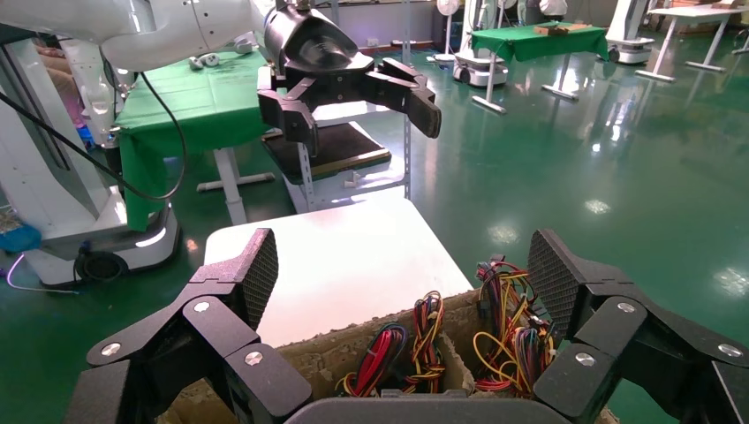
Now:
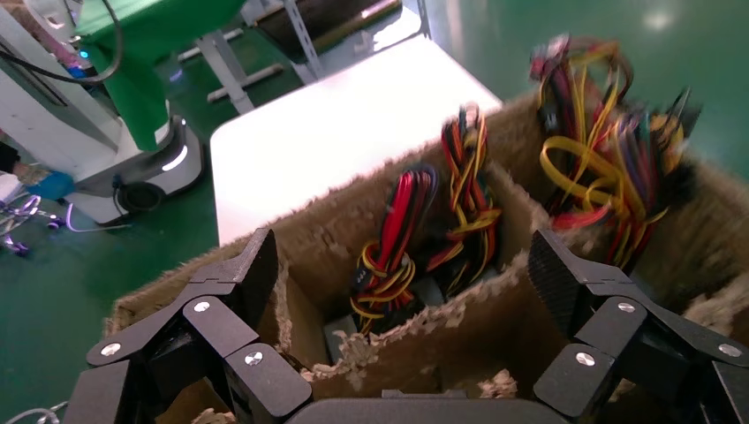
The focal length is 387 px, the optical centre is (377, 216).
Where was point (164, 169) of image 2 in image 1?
[137, 245]
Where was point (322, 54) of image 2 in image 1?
[316, 181]
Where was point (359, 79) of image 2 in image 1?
[347, 219]
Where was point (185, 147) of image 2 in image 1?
[164, 229]
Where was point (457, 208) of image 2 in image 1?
[416, 360]
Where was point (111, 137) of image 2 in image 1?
[97, 204]
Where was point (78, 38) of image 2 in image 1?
[117, 128]
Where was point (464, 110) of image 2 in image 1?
[430, 296]
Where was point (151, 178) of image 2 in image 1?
[120, 251]
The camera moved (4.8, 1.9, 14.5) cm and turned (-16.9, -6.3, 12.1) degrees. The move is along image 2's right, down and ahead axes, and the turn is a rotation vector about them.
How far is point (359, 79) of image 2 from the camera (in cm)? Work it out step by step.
In image 1: (347, 219)
Lens distortion: small
Without the rotation = (347, 219) rotated by (16.9, 6.3, -12.1) degrees = (378, 105)
Disparity in y = 105 - 79 = 26 px
Pixels from centre = 105 - 216 = -111 px
Depth = (focal length · move down - pixels from centre · move ahead) / disparity = (387 · 1.9 - (-111) · 14.5) / 26 = (735.3 - (-1609.5)) / 26 = 2344.8 / 26 = 90.2 cm
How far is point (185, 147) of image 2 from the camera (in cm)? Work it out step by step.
In image 1: (164, 229)
Lens distortion: small
Without the rotation = (164, 229) rotated by (16.9, 6.3, -12.1) degrees = (209, 155)
Disparity in x = 209 - 185 = 24 px
Pixels from centre = 209 - 377 = -168 px
Depth = (focal length · move right - pixels from centre · move ahead) / disparity = (387 · 4.8 - (-168) · 14.5) / 24 = (1857.6 - (-2436)) / 24 = 4293.6 / 24 = 178.9 cm
